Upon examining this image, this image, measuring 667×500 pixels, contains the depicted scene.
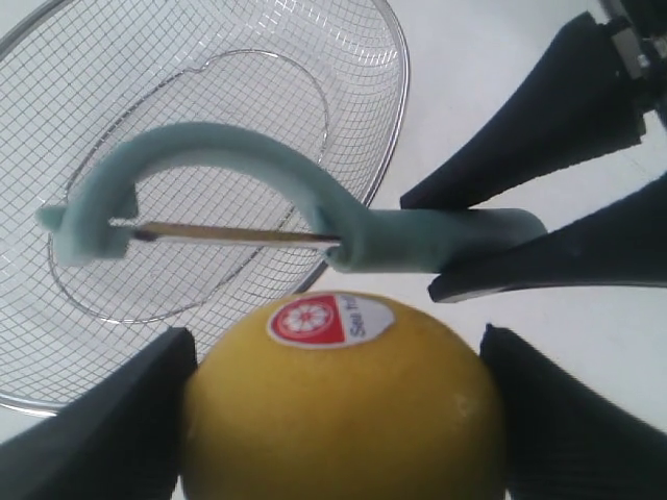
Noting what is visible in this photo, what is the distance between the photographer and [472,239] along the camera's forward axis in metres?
0.152

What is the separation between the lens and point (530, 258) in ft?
0.449

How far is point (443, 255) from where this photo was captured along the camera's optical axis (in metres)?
0.150

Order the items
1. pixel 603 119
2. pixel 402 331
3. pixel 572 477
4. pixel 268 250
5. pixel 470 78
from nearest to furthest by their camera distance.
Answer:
pixel 572 477
pixel 402 331
pixel 603 119
pixel 268 250
pixel 470 78

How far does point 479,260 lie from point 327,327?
70mm

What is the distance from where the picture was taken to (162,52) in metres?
0.345

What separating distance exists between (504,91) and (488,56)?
0.107ft

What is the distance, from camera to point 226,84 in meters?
0.356

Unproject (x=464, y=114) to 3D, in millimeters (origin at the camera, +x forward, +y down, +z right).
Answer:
(379, -83, 97)

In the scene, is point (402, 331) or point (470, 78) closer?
point (402, 331)

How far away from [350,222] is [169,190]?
223 mm

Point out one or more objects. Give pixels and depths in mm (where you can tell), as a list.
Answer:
- wire mesh basket [401, 83]
- yellow lemon [344, 407]: 82 mm

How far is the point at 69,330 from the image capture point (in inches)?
11.24

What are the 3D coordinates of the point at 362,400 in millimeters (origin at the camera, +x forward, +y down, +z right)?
(83, 28, 5)

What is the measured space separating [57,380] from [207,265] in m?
0.097

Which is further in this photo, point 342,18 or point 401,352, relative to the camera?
point 342,18

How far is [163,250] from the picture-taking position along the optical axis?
0.309m

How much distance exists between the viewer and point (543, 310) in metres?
0.327
